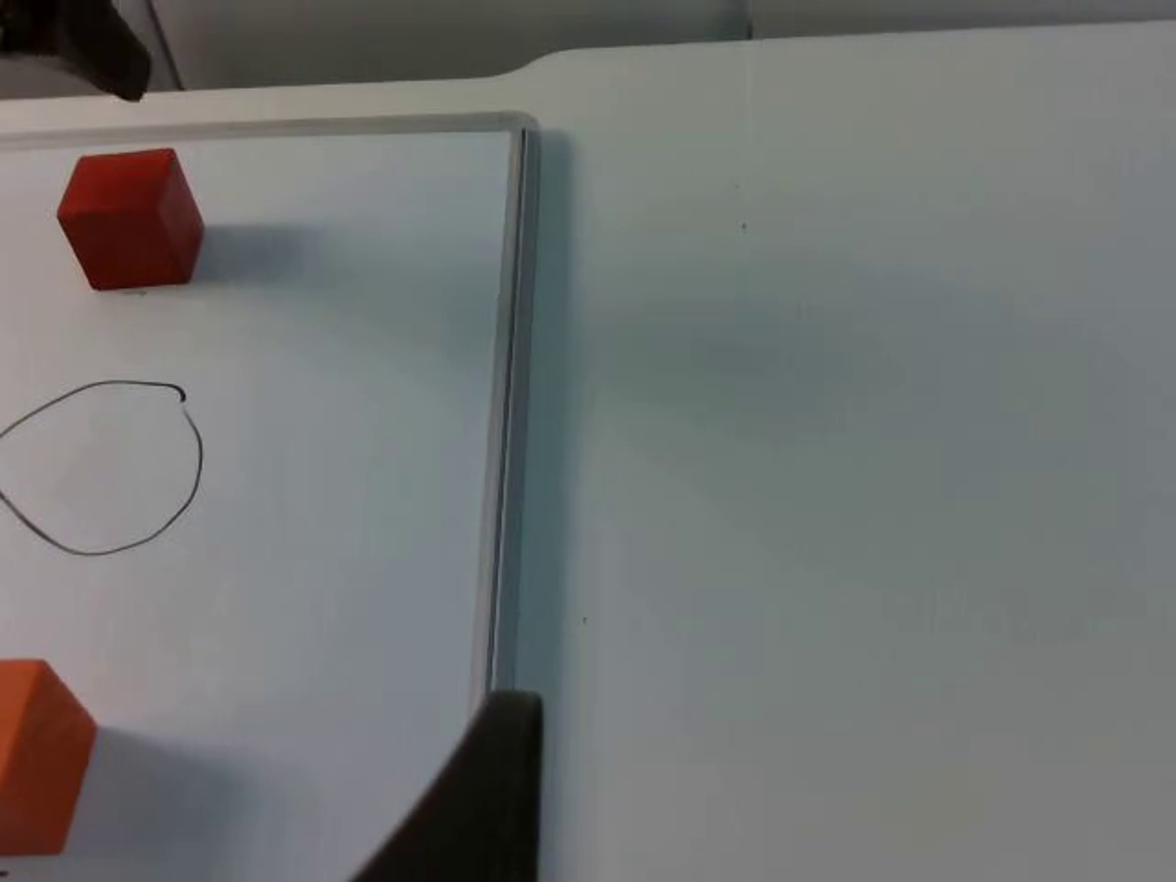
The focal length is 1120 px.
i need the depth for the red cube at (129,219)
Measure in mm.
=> 549 millimeters
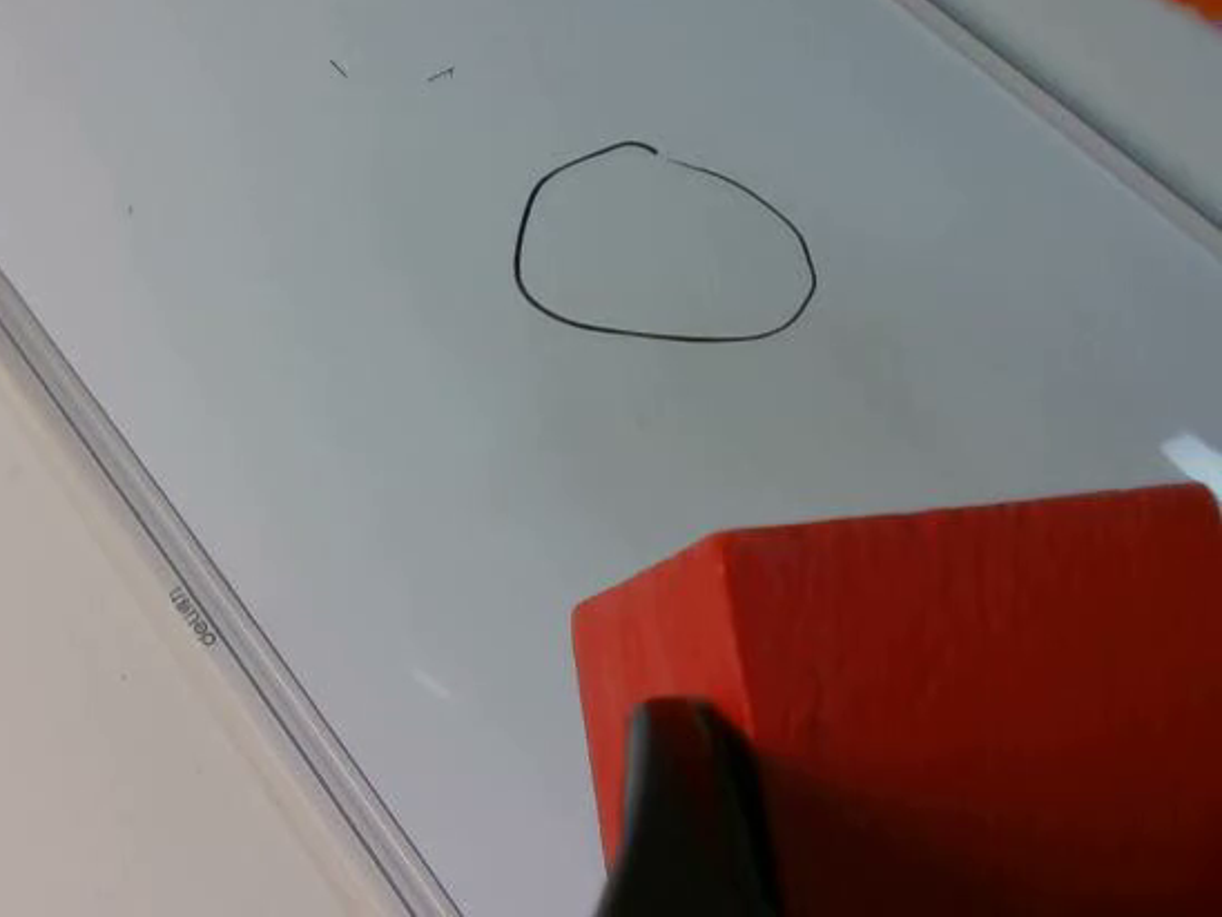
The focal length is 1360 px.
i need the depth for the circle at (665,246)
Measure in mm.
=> 493 millimeters
